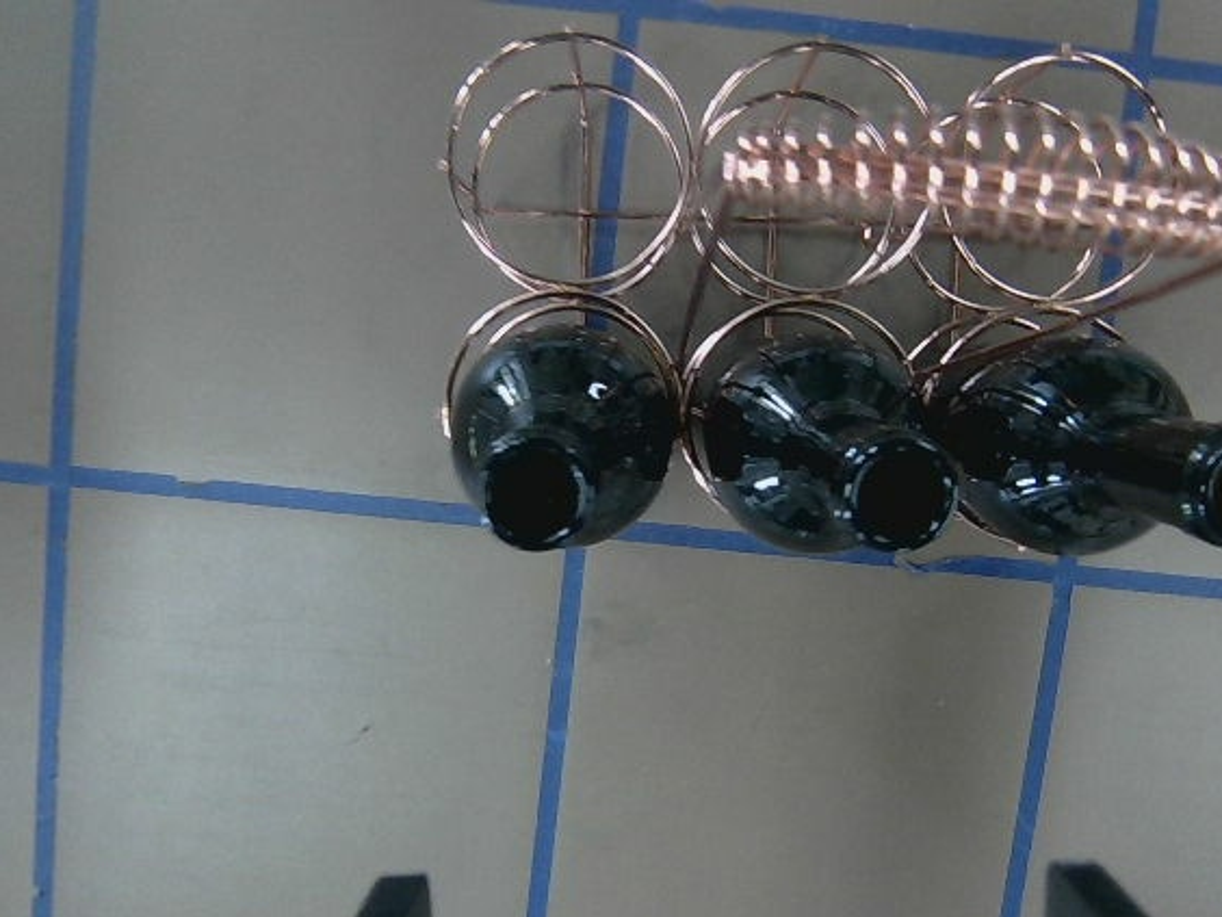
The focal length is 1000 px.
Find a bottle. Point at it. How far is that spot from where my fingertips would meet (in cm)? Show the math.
Where the fingertips would meet: at (732, 890), depth ≈ 16.0 cm
Bottle: at (1077, 445), depth ≈ 29.5 cm
Ahead = object depth − fingertip depth = 29.5 − 16.0 = 13.5 cm
Right of the fingertips ≈ 11.1 cm
Down from the fingertips ≈ -8.0 cm
Total distance = √(ahead² + right² + down²) = √(13.5² + 11.1² + (-8.0)²) = 19.2 cm
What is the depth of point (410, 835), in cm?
49.4
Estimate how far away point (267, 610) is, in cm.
47.9
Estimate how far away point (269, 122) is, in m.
0.452
